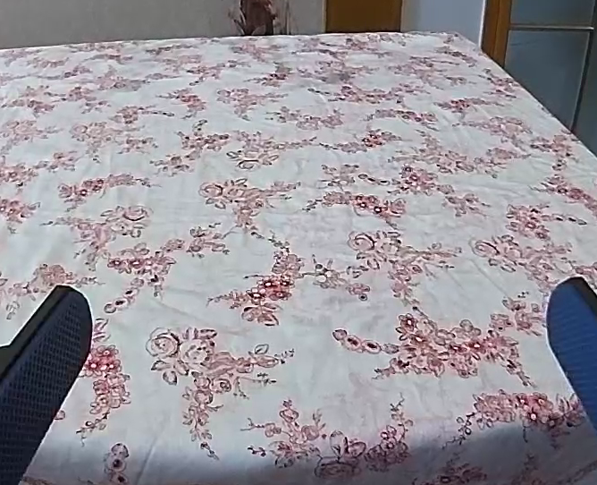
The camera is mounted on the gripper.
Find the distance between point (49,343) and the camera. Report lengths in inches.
About 3.8in
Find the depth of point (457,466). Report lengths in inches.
About 9.5in
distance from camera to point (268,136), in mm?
About 462mm
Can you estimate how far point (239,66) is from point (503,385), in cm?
About 47.2cm
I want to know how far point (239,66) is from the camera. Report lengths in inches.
About 23.7in
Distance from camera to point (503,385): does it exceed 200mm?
Yep
